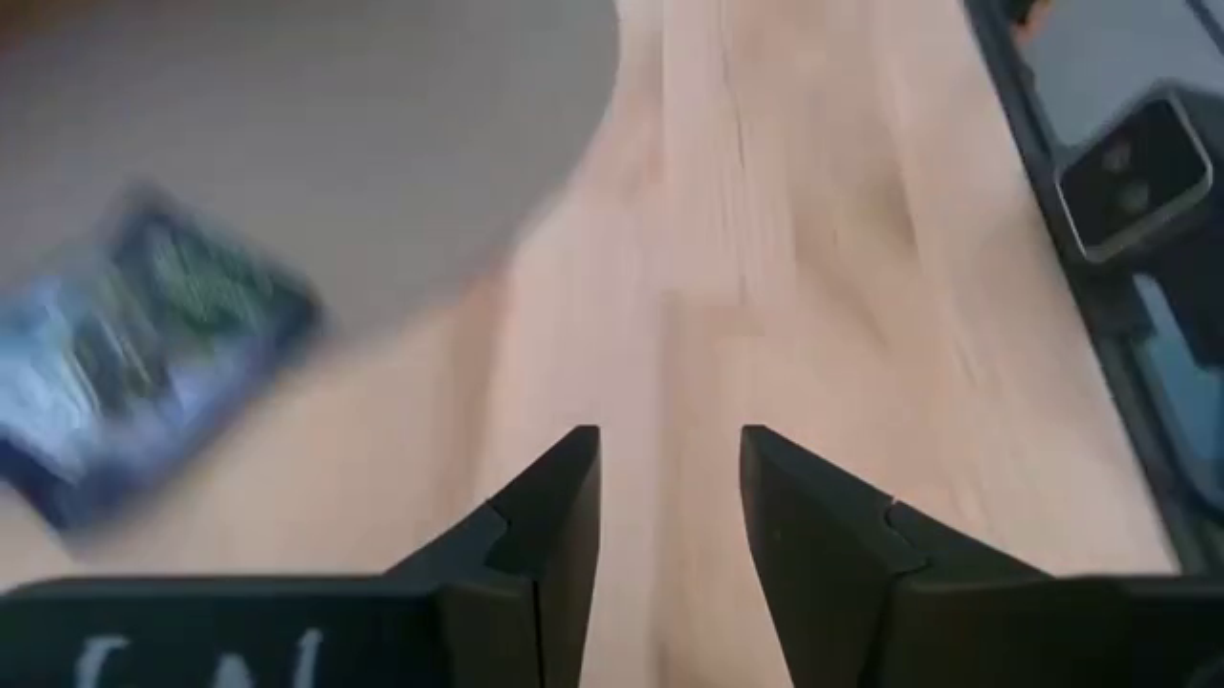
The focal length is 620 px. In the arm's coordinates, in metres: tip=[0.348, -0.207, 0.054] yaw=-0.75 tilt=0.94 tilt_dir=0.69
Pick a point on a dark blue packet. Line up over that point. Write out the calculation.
Dark blue packet: pixel (150, 333)
Going straight down, the gripper lands at: (619, 545)
Offset right in the picture ≈ -0.122 m
Offset up in the picture ≈ 0.045 m
Picture right, in the arm's axes = (cos(yaw), sin(yaw)) = (cos(-0.75), sin(-0.75)) = (0.732, -0.682)
Picture up, in the arm's axes = (-sin(yaw), cos(yaw)) = (0.682, 0.732)
Move = offset right × picture right + offset up × picture up = -0.122 × (0.732, -0.682) + 0.045 × (0.682, 0.732) = (-0.059, 0.116) m
Target = tip + move = (0.348, -0.207) + (-0.059, 0.116) = (0.289, -0.091) m
Length of the move = √((-0.059)² + 0.116²) = 0.130 m
Already lined up (within 0.02 m)? 0.130 ≥ 0.02, so no
